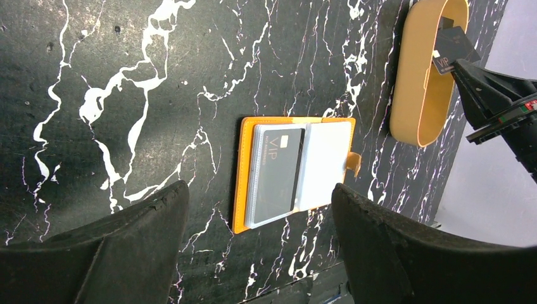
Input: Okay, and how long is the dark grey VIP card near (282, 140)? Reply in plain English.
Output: I'd say 8.3 cm.
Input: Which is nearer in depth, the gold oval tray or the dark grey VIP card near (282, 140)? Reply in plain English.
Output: Should be the dark grey VIP card.
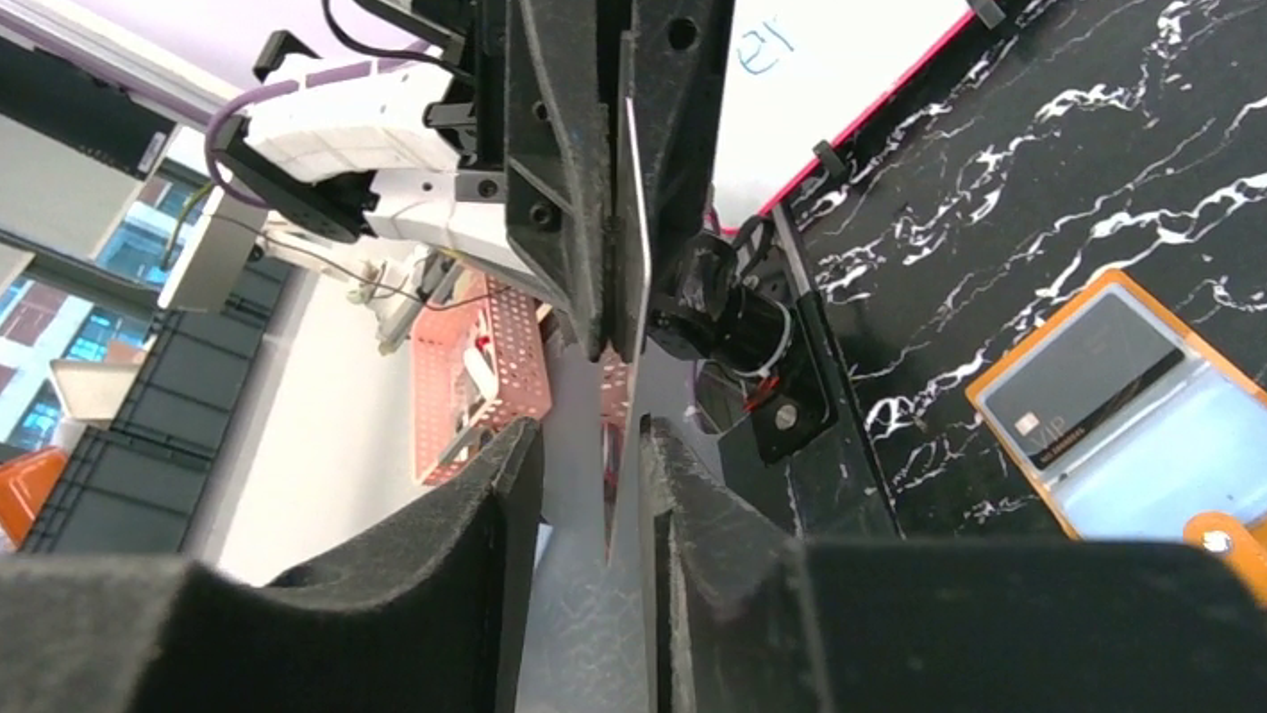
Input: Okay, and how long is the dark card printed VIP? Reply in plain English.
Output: I'd say 8.6 cm.
